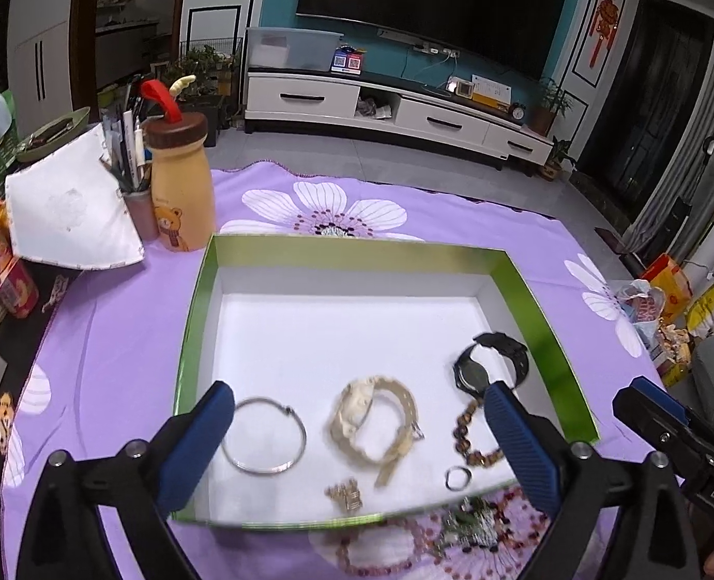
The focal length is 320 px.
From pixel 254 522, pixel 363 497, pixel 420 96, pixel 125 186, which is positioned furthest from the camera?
pixel 420 96

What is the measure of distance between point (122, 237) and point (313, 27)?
1.868m

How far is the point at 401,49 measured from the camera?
1542 millimetres

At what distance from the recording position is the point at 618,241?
1.737 m

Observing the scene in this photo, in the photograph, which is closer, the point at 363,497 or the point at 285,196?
the point at 363,497

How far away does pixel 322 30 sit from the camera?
1.401 metres

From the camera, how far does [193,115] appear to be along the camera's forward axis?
0.801 feet

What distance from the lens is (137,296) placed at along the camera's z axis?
0.256 metres

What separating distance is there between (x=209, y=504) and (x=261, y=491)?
1.51 inches

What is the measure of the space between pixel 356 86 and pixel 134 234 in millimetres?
1580

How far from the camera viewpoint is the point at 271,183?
1.394 ft

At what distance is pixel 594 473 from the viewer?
0.052 m

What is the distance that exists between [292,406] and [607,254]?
2.121 metres

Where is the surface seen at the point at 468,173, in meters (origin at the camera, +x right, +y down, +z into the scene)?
(0.670, -0.706, 1.748)

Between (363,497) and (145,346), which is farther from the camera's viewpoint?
(145,346)

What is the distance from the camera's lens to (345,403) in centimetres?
19.8

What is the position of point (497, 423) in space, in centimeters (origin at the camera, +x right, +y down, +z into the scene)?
(4.9, 4.6, 9.6)

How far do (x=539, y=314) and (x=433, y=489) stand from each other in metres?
0.170

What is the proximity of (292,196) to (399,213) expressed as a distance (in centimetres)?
15.0

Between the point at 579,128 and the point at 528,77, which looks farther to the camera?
the point at 579,128

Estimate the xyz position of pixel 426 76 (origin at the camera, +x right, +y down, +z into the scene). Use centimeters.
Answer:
(45.0, -138.3, 168.7)

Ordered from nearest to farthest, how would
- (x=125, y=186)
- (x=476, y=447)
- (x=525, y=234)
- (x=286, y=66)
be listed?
(x=476, y=447), (x=125, y=186), (x=525, y=234), (x=286, y=66)

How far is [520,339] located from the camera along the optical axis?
0.878ft
